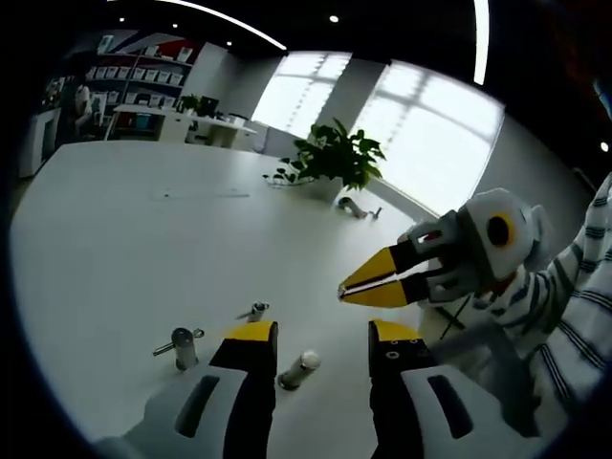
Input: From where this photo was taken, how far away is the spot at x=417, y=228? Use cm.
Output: approx. 16.5 cm
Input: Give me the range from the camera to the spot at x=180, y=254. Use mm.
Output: approx. 264 mm
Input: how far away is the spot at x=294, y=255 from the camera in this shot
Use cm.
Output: approx. 41.7 cm
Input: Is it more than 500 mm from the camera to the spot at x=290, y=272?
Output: no
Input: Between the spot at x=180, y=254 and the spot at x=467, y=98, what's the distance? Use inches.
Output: approx. 120.2 in
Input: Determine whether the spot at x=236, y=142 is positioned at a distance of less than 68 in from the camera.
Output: no
